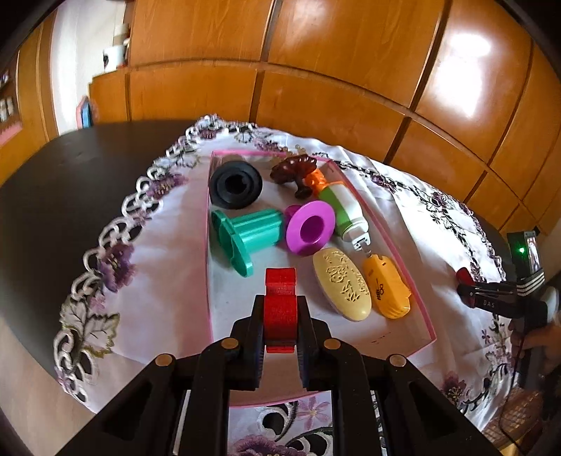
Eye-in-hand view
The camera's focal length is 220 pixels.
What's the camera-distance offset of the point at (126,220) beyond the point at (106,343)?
approximately 0.089 meters
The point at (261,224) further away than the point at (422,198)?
nope
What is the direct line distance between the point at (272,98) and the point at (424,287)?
approximately 0.502 meters
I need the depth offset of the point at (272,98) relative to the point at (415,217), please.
approximately 0.086 meters
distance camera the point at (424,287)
approximately 0.235 meters
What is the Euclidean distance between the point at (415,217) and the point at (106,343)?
approximately 0.479 meters
